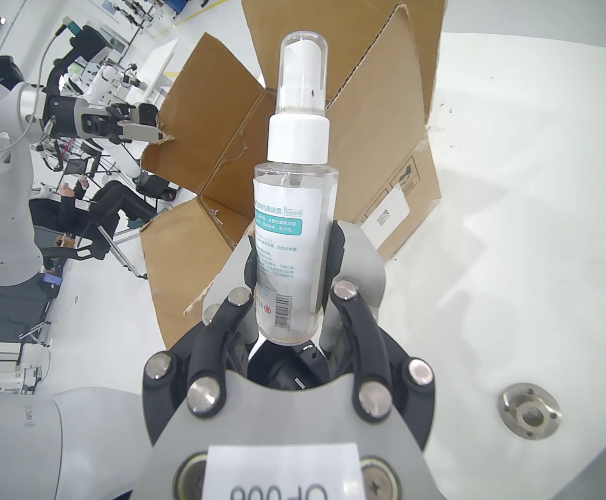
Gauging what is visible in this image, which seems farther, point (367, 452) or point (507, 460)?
point (507, 460)

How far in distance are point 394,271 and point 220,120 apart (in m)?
0.332

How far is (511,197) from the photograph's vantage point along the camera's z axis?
0.271 meters

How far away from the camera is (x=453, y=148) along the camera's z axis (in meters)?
0.329

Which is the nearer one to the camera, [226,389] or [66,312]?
[226,389]

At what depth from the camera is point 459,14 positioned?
3.310ft

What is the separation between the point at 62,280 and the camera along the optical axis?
3940 millimetres

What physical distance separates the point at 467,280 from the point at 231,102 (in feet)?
1.288

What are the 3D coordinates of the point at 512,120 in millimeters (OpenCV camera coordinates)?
(308, -170, 288)

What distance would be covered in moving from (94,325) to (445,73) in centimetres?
368.1

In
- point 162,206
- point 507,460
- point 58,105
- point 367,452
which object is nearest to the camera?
point 367,452

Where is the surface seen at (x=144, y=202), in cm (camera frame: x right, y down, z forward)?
(-141.1, -36.4, 211.9)

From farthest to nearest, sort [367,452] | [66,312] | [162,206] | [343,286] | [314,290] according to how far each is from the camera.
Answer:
[66,312] > [162,206] > [314,290] > [343,286] > [367,452]

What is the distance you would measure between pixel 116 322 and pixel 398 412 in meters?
3.023

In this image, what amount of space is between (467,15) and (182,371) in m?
1.732

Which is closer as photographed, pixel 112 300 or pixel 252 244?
pixel 252 244

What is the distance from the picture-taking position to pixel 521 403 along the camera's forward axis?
0.687 ft

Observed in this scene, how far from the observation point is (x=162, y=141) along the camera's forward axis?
303 millimetres

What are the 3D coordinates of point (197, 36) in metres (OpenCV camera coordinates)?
(-1.543, -3.302, 3.446)

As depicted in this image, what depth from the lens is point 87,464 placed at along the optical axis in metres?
0.263

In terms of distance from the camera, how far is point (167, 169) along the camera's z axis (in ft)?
1.059

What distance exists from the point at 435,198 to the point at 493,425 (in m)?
0.278

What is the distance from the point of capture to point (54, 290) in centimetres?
384.4
